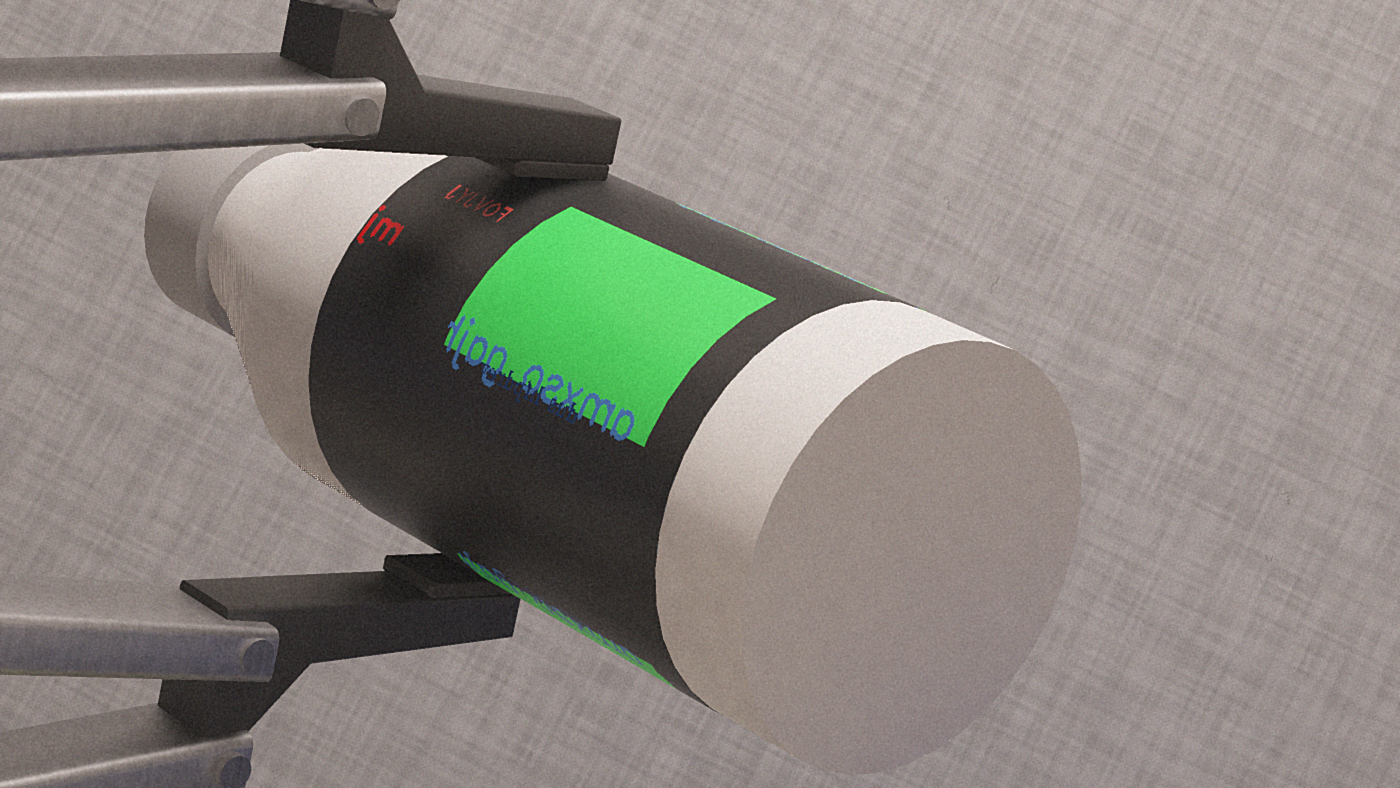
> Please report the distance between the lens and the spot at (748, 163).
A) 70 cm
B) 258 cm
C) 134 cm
A
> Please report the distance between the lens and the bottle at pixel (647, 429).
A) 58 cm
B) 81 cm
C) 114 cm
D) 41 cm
D
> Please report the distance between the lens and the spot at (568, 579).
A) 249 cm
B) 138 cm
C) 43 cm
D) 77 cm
C
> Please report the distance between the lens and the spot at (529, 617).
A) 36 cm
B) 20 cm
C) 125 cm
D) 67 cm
D
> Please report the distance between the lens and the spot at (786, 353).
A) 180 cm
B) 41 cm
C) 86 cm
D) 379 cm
B
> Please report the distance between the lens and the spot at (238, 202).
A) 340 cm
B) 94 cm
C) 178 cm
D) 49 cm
D
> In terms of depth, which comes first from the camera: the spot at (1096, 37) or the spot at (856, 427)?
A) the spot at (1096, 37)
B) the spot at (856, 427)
B
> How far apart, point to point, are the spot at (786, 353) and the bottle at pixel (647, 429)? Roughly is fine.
2 cm.
